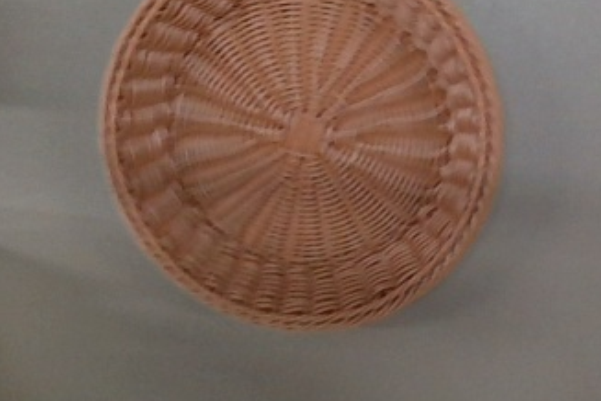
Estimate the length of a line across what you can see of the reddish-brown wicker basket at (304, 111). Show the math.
True size ≈ 29.0 cm
Edge pixels: (102, 129), (500, 129)
Apparent size = 500 - 102 = 398 px
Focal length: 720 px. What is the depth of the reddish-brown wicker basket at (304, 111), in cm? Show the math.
Depth = focal length · true size / apparent size = 720 · 29.0 / 398 = 52.5 cm
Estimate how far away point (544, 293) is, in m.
0.596
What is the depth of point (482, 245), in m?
0.587
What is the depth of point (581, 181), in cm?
57.6
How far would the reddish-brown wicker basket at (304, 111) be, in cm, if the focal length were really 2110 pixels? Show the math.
Depth = focal length · true size / apparent size = 2110 · 29.0 / 398 = 153.7 cm
